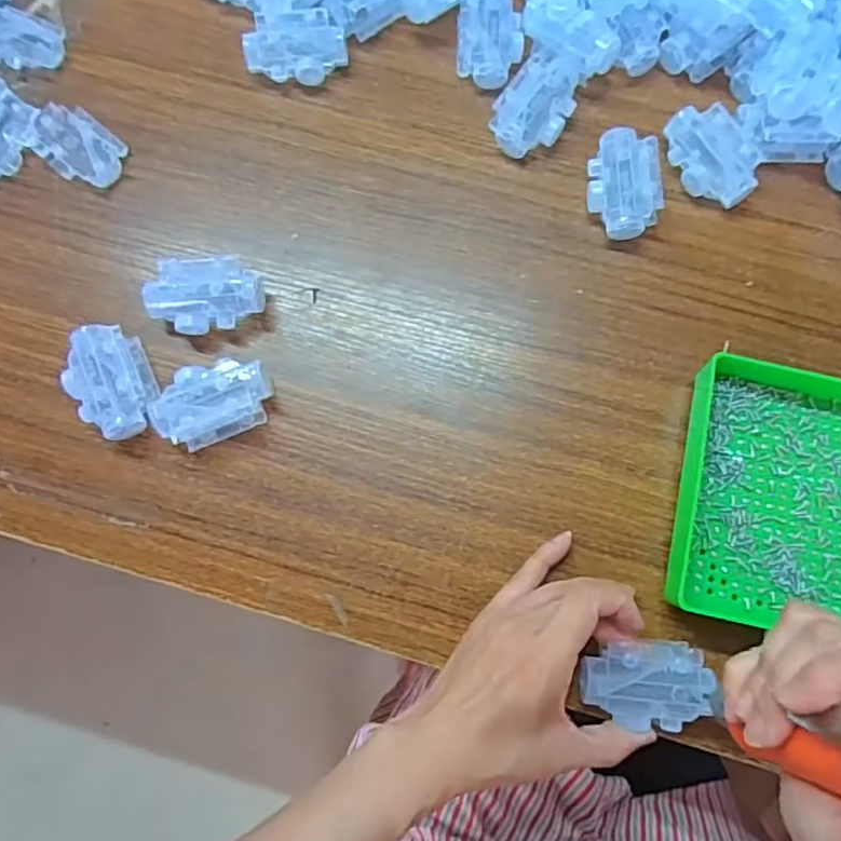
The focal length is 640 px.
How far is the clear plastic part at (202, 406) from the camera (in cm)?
39.0
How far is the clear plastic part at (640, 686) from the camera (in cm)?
34.2
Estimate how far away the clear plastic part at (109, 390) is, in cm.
39.5
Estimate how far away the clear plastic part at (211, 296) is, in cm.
40.7
